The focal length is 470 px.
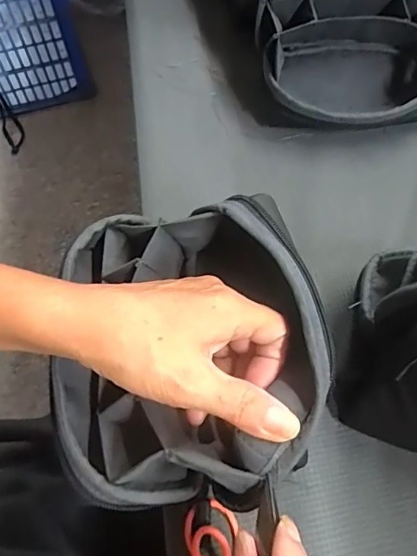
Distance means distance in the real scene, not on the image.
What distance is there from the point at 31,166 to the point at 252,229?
1469 mm

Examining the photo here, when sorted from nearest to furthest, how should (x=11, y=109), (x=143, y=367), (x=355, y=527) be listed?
(x=143, y=367) → (x=355, y=527) → (x=11, y=109)

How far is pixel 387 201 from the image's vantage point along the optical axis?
40.6 centimetres

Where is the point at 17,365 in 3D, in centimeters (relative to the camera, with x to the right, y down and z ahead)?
(-46.9, 20.8, 118.5)

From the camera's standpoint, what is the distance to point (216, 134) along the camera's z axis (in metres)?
0.436

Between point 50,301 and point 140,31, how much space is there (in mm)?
425

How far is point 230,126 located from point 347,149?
11.4 centimetres

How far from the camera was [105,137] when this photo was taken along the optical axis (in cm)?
155.2

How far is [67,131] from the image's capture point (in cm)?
156.8

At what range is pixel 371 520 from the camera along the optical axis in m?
0.296

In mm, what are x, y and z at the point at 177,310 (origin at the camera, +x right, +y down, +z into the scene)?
(-14, 14, 218)

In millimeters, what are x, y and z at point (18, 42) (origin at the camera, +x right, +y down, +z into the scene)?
(-616, -764, 1437)

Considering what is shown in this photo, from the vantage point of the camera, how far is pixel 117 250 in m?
0.311

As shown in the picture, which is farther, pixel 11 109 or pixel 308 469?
pixel 11 109

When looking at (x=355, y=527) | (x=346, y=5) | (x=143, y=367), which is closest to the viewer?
(x=143, y=367)

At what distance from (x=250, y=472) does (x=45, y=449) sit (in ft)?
0.863

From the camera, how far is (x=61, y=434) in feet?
0.778

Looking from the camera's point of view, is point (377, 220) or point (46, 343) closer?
point (46, 343)

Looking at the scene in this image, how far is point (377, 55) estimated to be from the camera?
426mm

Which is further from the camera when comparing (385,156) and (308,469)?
(385,156)

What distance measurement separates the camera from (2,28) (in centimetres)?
137.5

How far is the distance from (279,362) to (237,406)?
1.66 inches

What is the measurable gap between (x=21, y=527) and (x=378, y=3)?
528 mm
